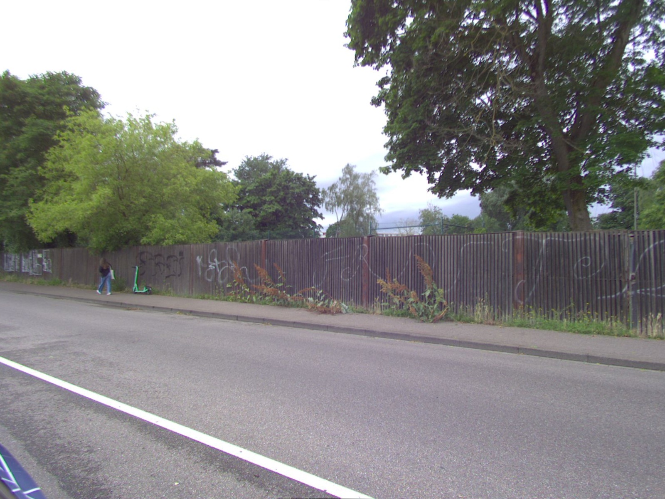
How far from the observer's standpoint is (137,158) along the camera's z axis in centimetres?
1785

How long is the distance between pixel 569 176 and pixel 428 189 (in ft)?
19.7

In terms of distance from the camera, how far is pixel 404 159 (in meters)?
16.8

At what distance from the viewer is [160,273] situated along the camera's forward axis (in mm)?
17444

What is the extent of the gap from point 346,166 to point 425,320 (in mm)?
71745

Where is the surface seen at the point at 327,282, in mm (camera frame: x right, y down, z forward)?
(-153, 953, 12380)

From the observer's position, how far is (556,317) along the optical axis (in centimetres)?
888

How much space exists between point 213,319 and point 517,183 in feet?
47.3

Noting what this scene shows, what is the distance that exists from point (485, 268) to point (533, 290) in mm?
1119

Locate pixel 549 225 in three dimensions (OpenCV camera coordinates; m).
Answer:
(11.39, -1.24, 21.91)

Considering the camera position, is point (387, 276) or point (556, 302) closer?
point (556, 302)

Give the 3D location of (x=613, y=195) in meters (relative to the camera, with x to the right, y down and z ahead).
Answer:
(11.66, -2.20, 17.39)

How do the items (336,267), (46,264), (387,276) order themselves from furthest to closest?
1. (46,264)
2. (336,267)
3. (387,276)

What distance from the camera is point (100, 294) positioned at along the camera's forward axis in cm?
1731

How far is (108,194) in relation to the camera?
50.4 feet

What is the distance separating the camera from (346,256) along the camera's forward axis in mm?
11987

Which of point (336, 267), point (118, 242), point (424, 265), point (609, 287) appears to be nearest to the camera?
point (609, 287)

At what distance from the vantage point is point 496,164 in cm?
1660

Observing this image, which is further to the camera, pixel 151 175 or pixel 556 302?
pixel 151 175

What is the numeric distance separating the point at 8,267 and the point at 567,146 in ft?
116

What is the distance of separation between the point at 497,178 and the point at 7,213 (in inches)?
952

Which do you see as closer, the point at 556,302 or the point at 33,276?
the point at 556,302

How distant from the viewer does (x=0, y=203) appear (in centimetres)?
2151
